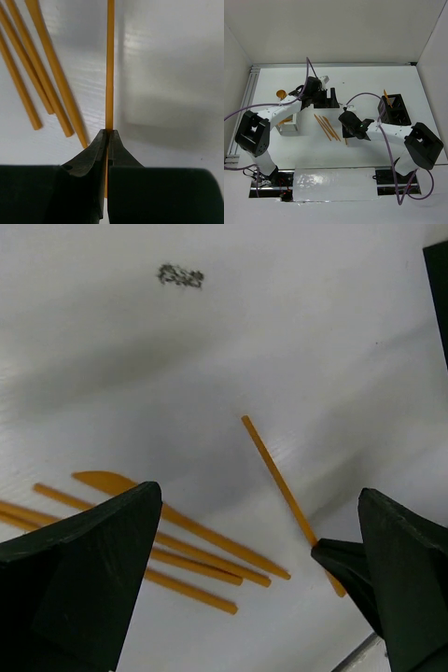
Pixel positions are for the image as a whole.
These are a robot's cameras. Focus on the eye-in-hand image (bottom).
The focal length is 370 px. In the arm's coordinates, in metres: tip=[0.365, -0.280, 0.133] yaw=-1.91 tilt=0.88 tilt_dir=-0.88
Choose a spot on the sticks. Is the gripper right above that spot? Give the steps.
Sticks: at (175, 546)
Going straight down, the gripper lands at: (174, 452)
Gap right in the image ≈ 0.000 m
Gap up in the image ≈ -0.068 m
Image right, in the arm's axes = (cos(yaw), sin(yaw)) = (cos(-1.91), sin(-1.91)) = (-0.333, -0.943)
Image up, in the arm's axes = (-sin(yaw), cos(yaw)) = (0.943, -0.333)
Move = gap right × image right + gap up × image up = 0.000 × (-0.333, -0.943) + (-0.068) × (0.943, -0.333) = (-0.064, 0.023) m
Target = tip + move = (0.365, -0.280) + (-0.064, 0.023) = (0.301, -0.257) m
Length of the move = √((-0.064)² + 0.023²) = 0.068 m
Lined up (within 0.02 m)? 0.068 ≥ 0.02, so no
